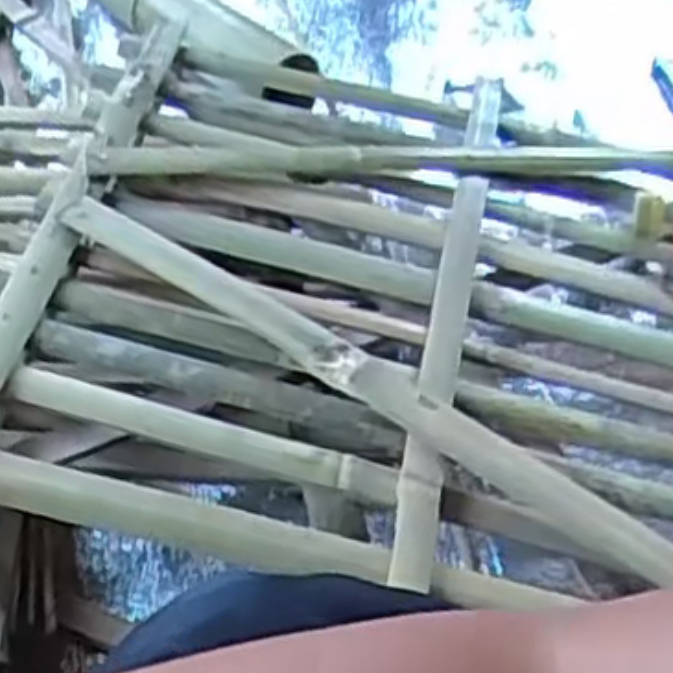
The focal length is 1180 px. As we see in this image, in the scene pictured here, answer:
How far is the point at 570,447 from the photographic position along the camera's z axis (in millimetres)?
697

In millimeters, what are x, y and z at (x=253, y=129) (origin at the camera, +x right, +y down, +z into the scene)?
(-60, -145, 858)

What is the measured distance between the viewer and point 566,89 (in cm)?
103.3

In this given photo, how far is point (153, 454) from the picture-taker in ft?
2.137

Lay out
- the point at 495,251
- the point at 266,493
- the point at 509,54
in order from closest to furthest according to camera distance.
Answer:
the point at 266,493 → the point at 495,251 → the point at 509,54

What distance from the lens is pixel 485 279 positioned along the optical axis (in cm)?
78.1

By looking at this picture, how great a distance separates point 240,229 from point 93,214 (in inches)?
3.84

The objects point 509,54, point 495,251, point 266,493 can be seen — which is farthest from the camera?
point 509,54

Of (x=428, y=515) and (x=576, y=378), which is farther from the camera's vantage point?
(x=576, y=378)

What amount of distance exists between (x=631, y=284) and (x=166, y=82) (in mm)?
352

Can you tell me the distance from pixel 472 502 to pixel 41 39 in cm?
60.8

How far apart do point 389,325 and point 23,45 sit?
0.491 metres

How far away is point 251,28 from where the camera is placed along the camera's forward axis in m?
0.972

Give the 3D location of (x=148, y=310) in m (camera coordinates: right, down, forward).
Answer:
(-0.110, -0.015, 0.690)

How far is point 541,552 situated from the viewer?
648mm

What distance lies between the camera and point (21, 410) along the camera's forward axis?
0.630m

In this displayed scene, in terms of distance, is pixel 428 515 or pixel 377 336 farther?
pixel 377 336

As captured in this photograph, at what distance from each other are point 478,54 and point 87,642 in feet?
2.042

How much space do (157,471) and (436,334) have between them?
0.191 m

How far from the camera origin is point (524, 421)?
2.313 ft

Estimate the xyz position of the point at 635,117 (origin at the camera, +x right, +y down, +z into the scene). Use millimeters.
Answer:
(273, -199, 1167)

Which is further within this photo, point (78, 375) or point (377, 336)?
point (377, 336)

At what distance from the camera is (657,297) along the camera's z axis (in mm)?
809
